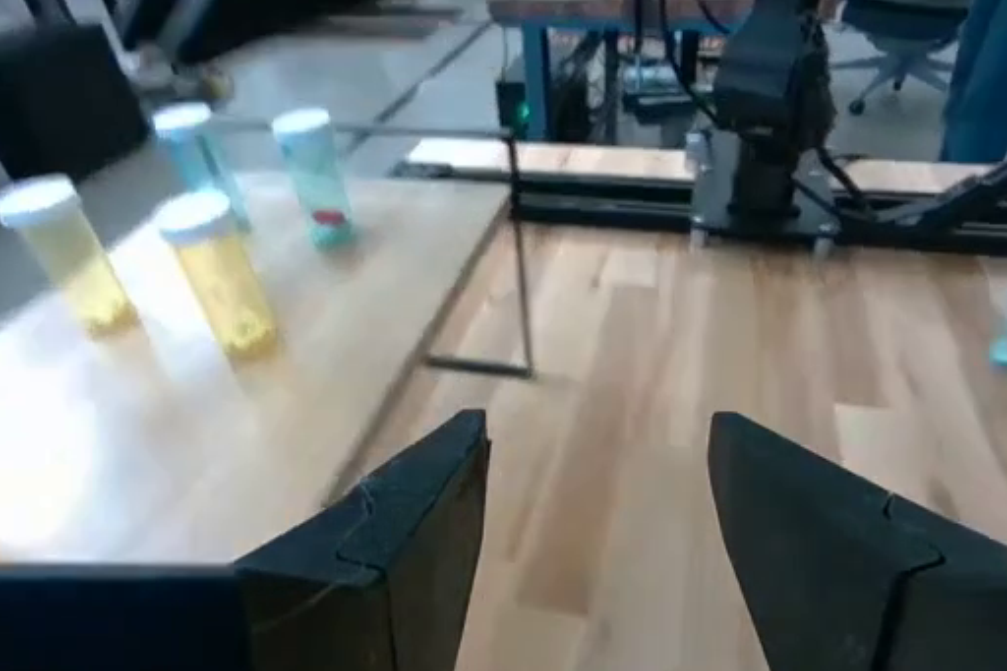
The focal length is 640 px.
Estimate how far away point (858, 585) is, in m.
0.07
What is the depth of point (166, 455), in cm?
21.7
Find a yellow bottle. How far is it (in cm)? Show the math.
Position in the image: (40, 201)
Edges: (25, 179), (100, 333)
Size in the image = √((100 − 25)² + (333 − 179)²) = 171 px
True size ≈ 6.7 cm
Depth = focal length × true size ÷ size in the image = 640 × 6.7 ÷ 171 = 25.1 cm
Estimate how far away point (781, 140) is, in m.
0.53
